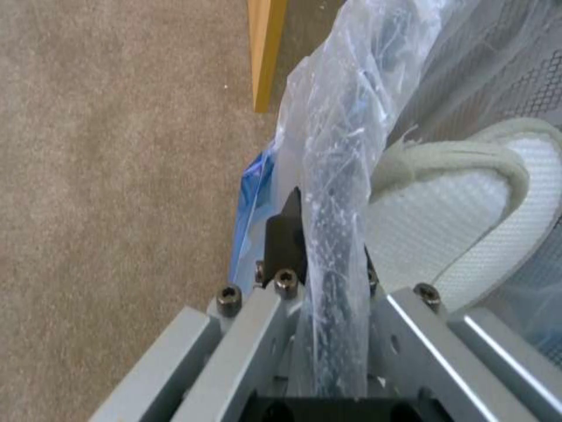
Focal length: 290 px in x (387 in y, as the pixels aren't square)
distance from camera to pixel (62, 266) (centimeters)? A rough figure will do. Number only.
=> 39
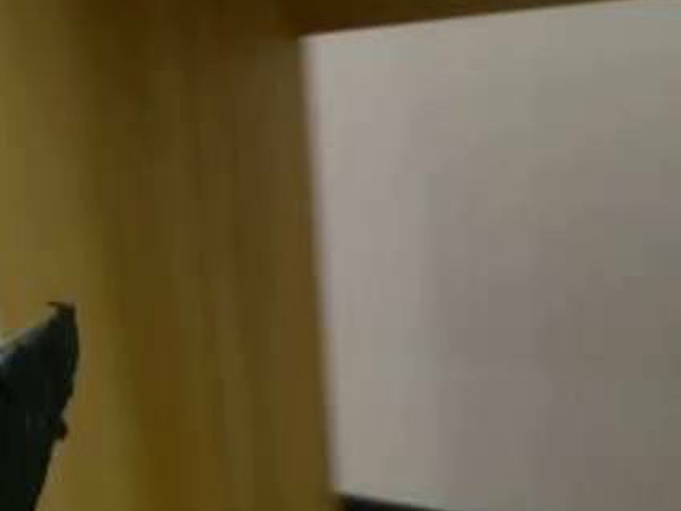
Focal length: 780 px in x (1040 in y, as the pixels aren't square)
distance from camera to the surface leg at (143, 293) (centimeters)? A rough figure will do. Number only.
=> 59
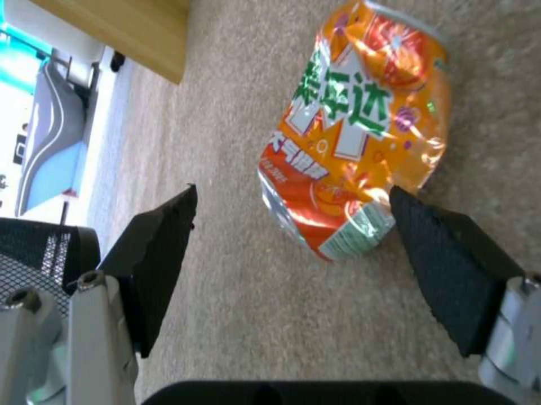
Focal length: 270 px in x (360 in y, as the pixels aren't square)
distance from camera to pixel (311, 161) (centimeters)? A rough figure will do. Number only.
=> 16
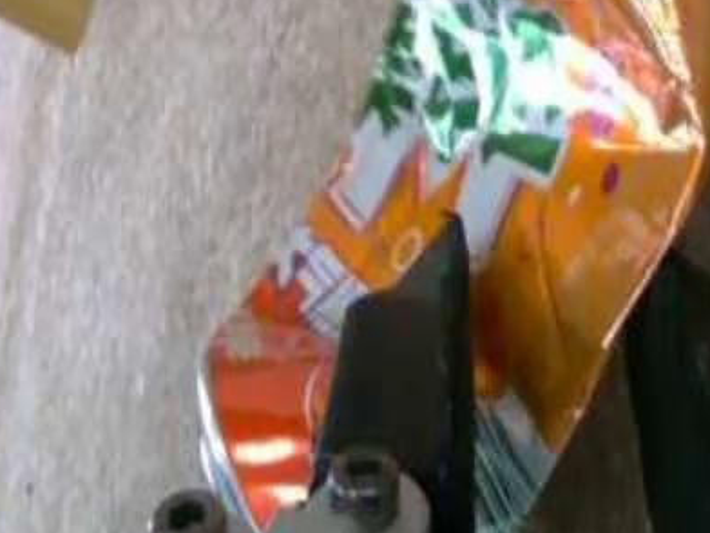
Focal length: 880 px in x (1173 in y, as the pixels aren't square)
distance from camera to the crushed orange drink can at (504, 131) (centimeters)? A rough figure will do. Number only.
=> 13
